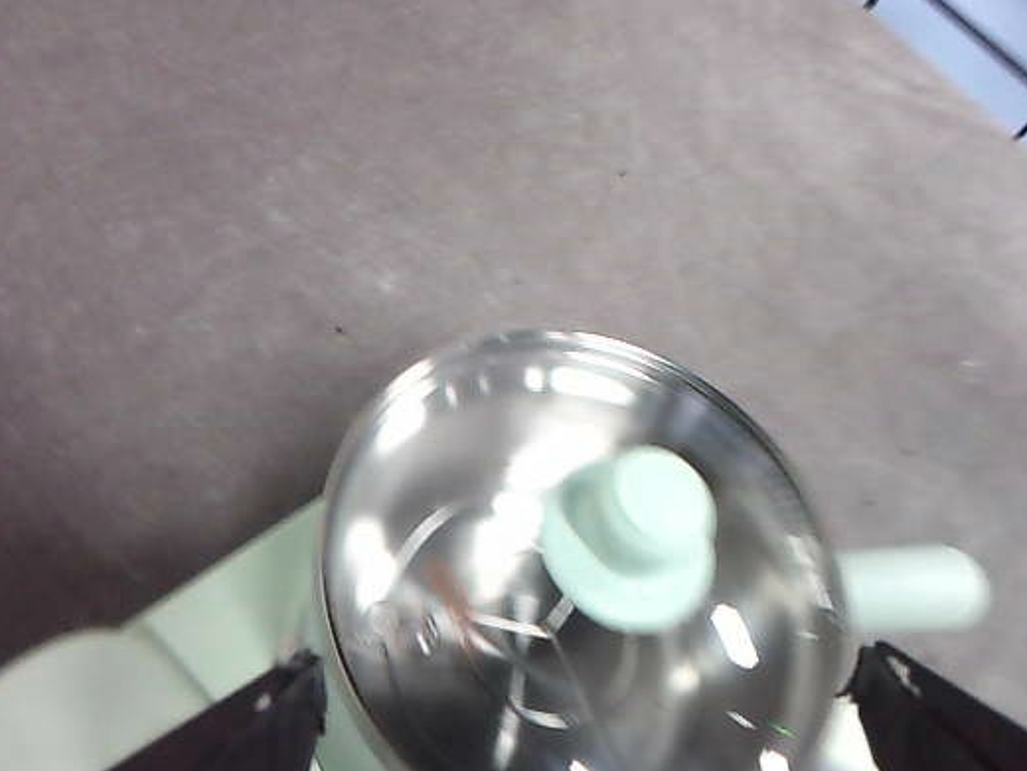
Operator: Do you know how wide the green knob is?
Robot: 45 mm.
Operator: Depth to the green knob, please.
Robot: 223 mm.
